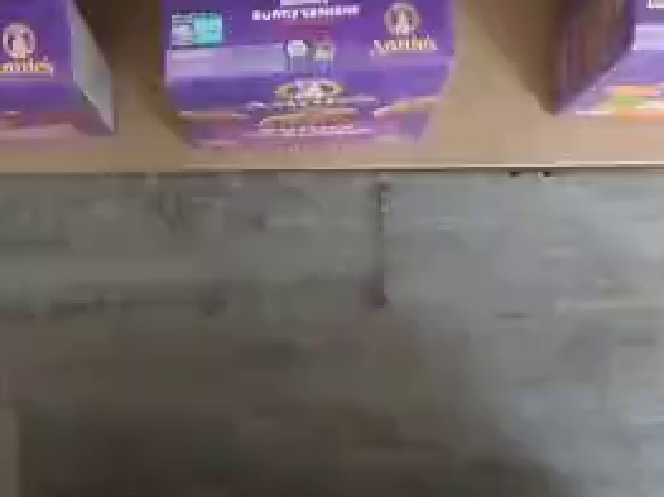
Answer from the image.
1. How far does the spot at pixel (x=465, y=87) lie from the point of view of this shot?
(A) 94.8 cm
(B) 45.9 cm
(A) 94.8 cm
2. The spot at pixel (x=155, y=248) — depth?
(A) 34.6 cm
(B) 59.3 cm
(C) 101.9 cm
(C) 101.9 cm
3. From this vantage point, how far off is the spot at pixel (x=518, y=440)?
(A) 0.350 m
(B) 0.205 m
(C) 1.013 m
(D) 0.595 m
(C) 1.013 m
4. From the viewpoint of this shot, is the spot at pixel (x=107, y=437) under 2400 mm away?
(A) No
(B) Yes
(B) Yes
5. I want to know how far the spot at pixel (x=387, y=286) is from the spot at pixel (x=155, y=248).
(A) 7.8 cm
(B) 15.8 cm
(B) 15.8 cm
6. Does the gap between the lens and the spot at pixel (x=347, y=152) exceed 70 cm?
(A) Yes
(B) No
(A) Yes
